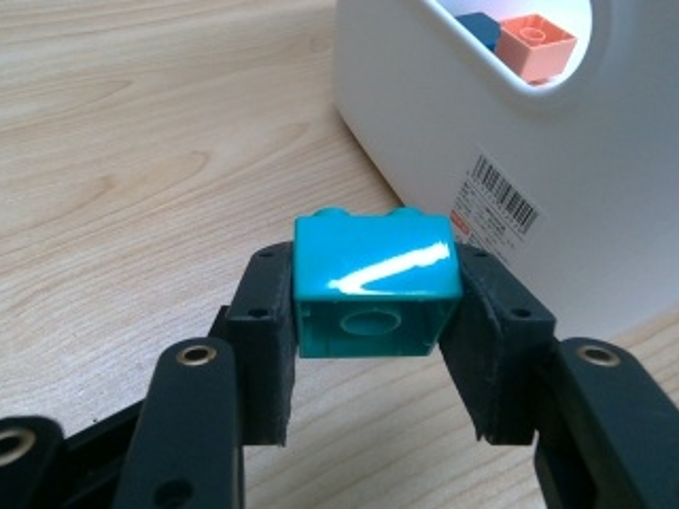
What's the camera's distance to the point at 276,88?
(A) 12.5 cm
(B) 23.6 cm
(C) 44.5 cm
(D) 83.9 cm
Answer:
B
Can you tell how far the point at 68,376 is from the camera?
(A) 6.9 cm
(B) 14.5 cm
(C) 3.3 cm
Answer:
B
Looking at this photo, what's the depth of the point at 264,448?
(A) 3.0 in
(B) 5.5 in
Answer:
B
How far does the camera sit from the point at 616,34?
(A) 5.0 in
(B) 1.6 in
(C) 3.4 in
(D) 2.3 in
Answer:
C
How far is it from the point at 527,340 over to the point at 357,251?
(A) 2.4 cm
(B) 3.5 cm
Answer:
B
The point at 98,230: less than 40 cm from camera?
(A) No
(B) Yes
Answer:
B
